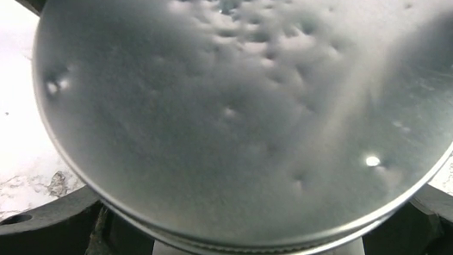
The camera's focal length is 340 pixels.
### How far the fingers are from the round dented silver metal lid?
approximately 3.6 in

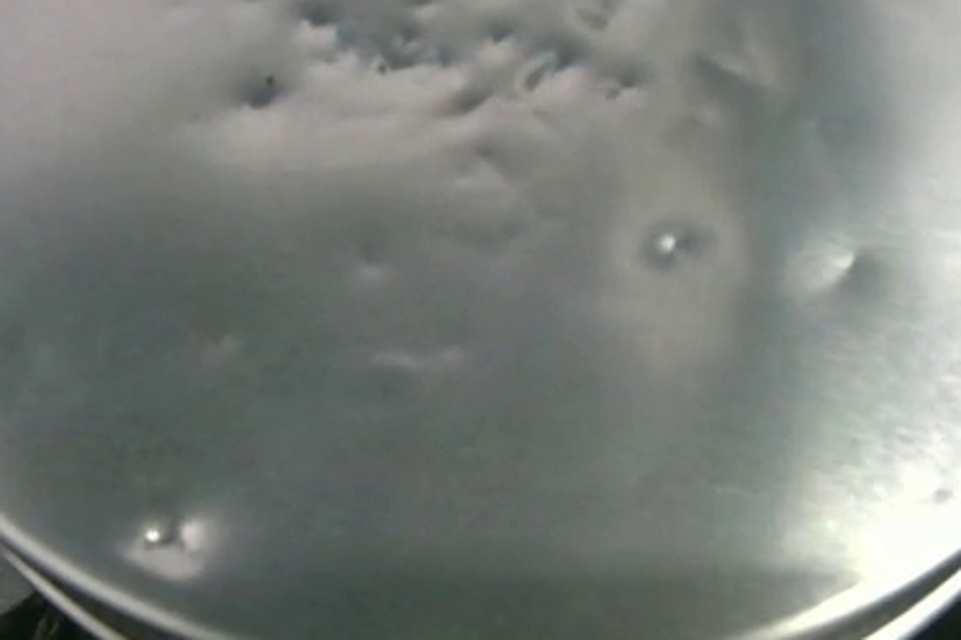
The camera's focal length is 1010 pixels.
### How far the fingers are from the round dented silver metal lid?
approximately 3.7 in

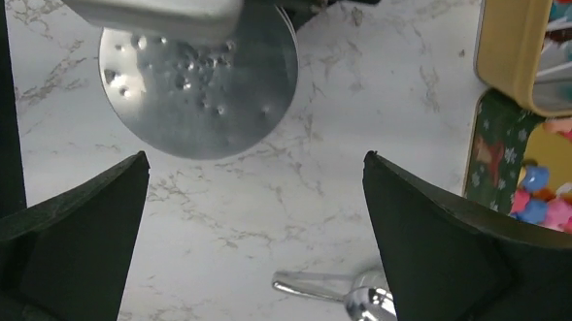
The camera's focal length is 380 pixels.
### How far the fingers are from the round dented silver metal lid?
approximately 1.5 in

